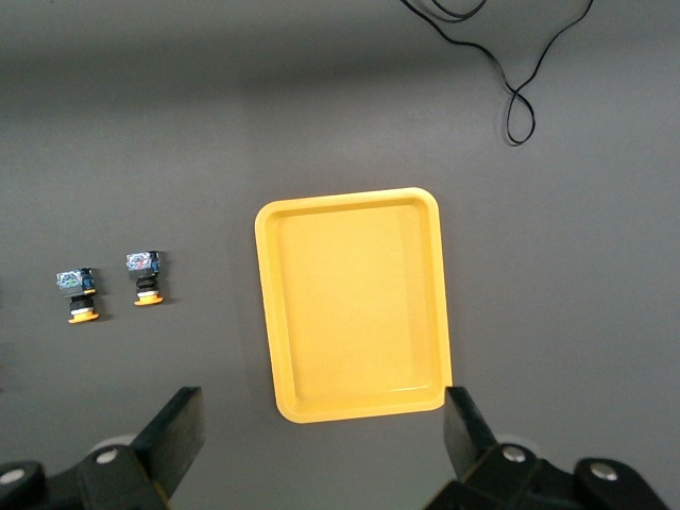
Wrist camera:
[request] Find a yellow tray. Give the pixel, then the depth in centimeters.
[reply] (356, 303), 63.1 cm
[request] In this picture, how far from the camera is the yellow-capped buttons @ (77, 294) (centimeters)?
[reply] It's roughly 60.7 cm from the lens.
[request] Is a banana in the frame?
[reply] no
